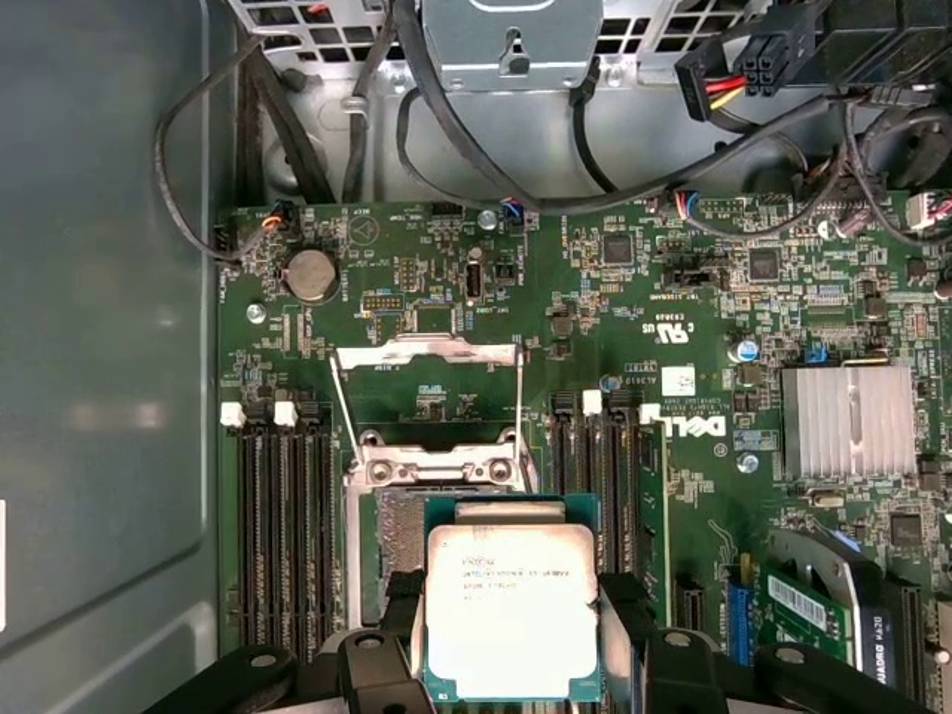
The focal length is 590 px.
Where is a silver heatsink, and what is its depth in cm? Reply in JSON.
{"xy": [848, 424], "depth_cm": 21.9}
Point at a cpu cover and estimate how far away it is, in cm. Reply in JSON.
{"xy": [427, 348], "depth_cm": 23.3}
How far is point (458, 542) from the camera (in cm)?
14.2
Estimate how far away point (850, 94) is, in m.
0.21
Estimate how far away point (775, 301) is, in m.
0.23
